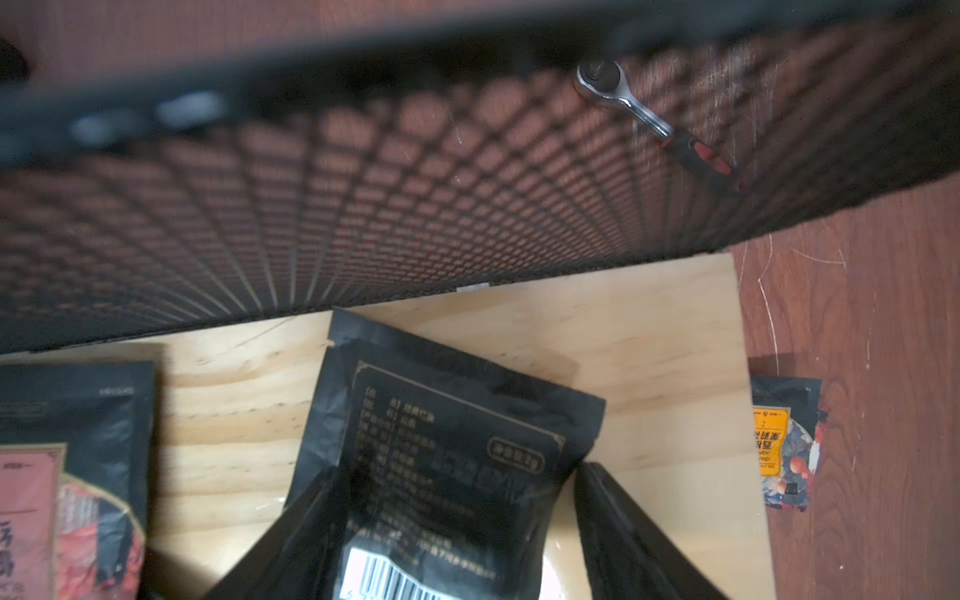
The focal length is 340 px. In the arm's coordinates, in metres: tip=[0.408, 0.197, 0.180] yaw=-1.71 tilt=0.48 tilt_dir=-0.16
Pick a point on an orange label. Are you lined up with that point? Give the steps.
Orange label: at (771, 419)
Going straight down, the gripper lands at: (470, 488)
Error right in the picture ≈ 0.227 m
Error up in the picture ≈ -0.030 m, after correcting for the viewing angle (in raw pixels, the point is above the landing spot)
Picture right, in the arm's axes = (cos(yaw), sin(yaw)) = (cos(-1.71), sin(-1.71)) = (-0.139, -0.990)
Picture up, in the arm's axes = (-sin(yaw), cos(yaw)) = (0.990, -0.139)
Move = error right × picture right + error up × picture up = 0.227 × (-0.139, -0.990) + (-0.030) × (0.990, -0.139) = (-0.061, -0.221) m
Target = tip + move = (0.408, 0.197) + (-0.061, -0.221) = (0.347, -0.024) m
Distance to move = √((-0.061)² + (-0.221)²) = 0.229 m
Lined up (within 0.02 m)? 0.229 ≥ 0.02, so no
